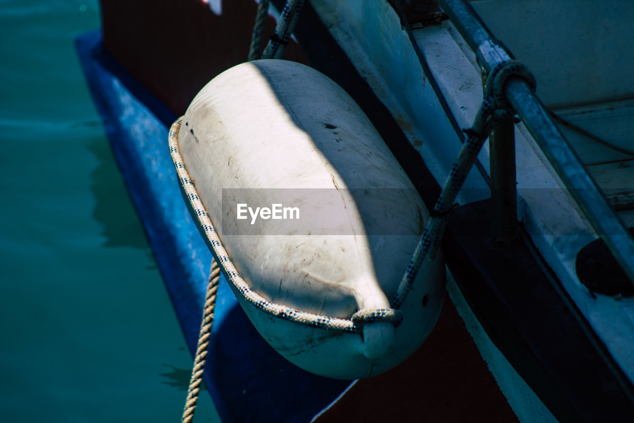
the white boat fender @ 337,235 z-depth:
135 centimetres
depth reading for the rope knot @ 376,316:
128 centimetres
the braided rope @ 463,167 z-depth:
132 centimetres
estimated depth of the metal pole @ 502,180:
136 centimetres
